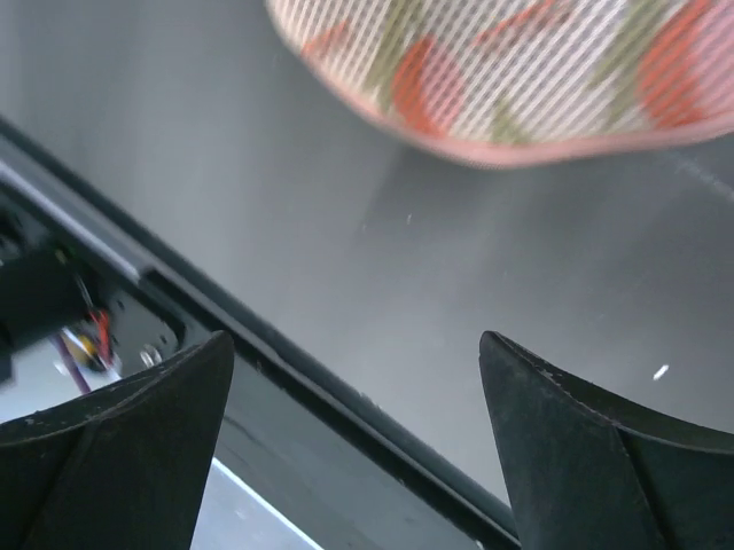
Distance of the laundry bag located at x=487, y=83 from the gripper fingertips, in centimetres? Answer: 8.6cm
